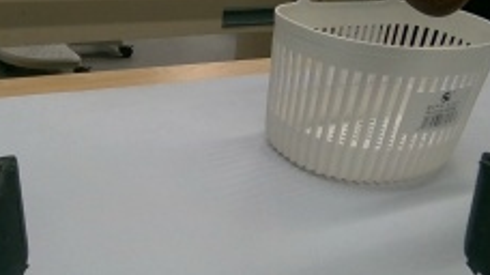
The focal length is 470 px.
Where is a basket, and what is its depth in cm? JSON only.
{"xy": [381, 67], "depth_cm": 27.4}
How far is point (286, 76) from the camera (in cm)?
31.7
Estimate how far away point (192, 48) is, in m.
2.16
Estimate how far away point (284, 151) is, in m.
0.34
